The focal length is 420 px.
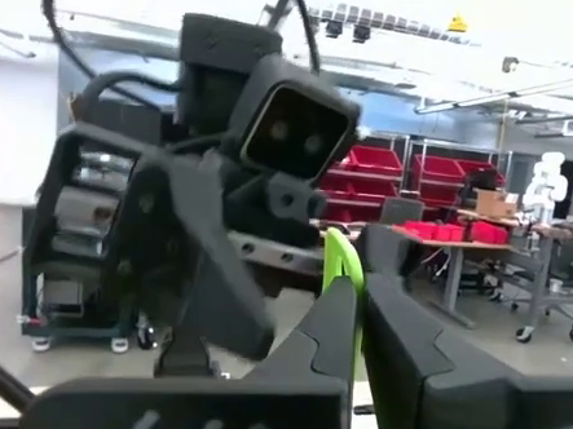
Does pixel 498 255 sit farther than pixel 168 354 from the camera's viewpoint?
Yes

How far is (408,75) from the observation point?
16.862ft

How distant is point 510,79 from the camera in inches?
194.05

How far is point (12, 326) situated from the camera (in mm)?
2801

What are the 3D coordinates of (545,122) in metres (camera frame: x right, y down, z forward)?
(3.326, -1.190, 5.184)

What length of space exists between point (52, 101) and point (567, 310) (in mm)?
6037

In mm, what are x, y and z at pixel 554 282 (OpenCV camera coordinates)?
(2271, 575, 3394)

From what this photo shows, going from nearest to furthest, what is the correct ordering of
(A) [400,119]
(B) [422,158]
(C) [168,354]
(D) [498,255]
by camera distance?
(C) [168,354]
(D) [498,255]
(B) [422,158]
(A) [400,119]

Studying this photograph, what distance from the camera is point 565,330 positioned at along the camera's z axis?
3.541m

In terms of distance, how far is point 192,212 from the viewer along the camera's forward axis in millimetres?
145

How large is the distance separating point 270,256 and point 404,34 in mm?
4770

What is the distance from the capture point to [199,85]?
9.36 inches

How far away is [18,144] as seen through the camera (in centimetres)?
514.2

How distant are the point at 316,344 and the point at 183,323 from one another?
0.271 ft

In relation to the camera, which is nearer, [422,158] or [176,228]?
[176,228]

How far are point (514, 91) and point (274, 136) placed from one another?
18.636 feet

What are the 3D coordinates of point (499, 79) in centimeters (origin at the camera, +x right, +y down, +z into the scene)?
(261.6, -165.7, 498.6)

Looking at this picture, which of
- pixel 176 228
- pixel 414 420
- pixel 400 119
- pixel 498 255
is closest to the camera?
pixel 414 420

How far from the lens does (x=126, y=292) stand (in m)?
0.162

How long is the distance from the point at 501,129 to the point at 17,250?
5709 millimetres

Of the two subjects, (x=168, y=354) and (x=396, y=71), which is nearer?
(x=168, y=354)

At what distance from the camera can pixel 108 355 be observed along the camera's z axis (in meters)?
2.546

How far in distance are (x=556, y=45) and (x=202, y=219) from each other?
5.362 m
